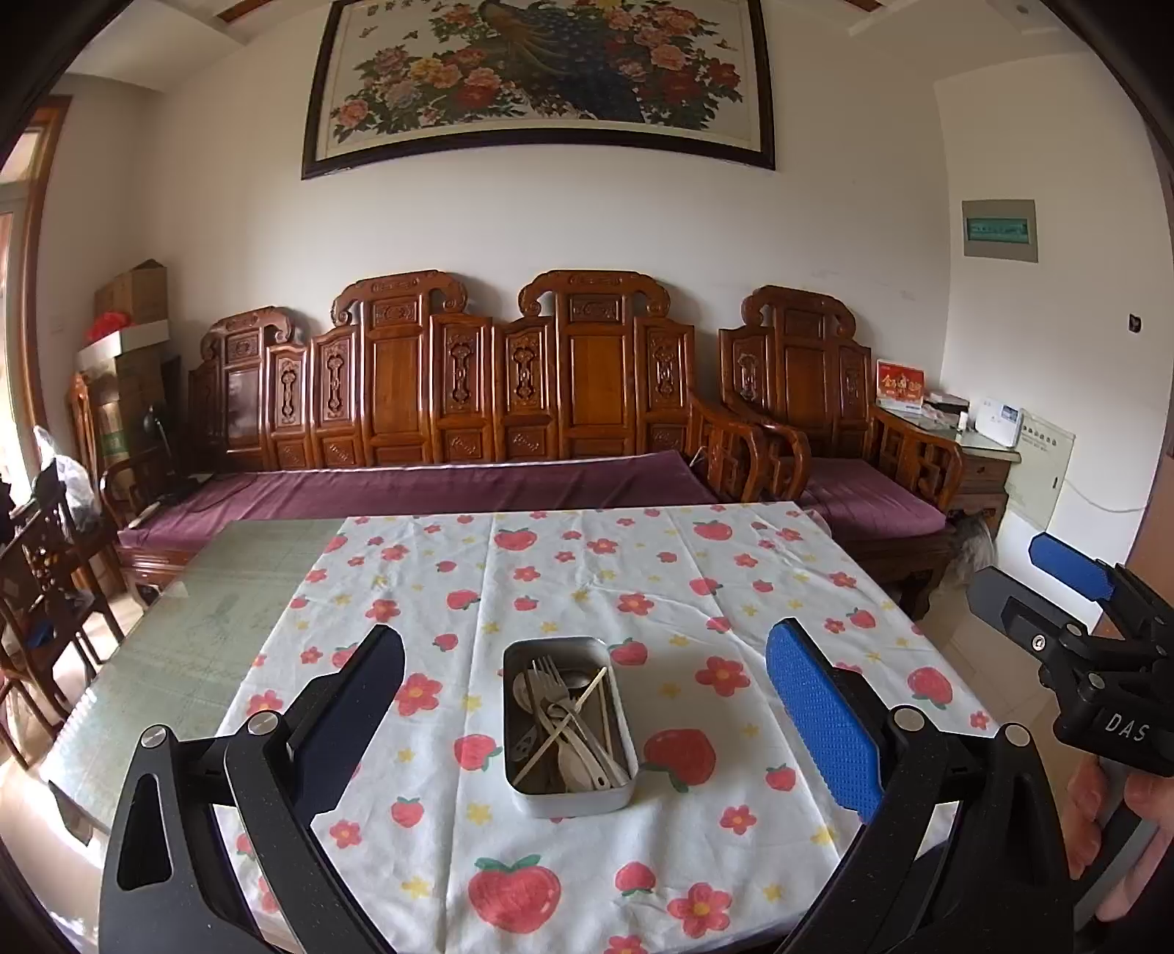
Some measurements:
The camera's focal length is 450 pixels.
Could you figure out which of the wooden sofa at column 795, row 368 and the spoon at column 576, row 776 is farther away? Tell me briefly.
The wooden sofa is the farther one.
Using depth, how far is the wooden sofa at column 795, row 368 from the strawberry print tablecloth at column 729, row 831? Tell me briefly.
I'd say 160.7 cm.
